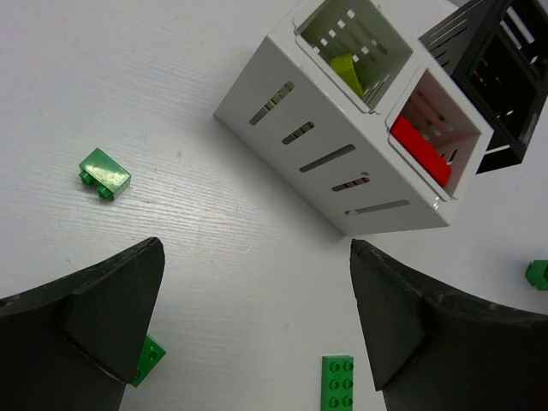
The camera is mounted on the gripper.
Suppose the image is mirrored so that its left and right trade places. Is the red brick @ (419, 150) then on the right or left side?
left
If a vertical line is drawn on the image halfway between the loose brick @ (104, 174) and the red brick @ (419, 150), is the loose brick @ (104, 174) to its right or left?
left
If this image were spun half a turn, would the gripper appear left of the loose brick @ (104, 174)?
yes
If the gripper visits the long brick @ (336, 384) and then comes home, is the outward part of the trip rightward as seen from the wrist camera?
yes
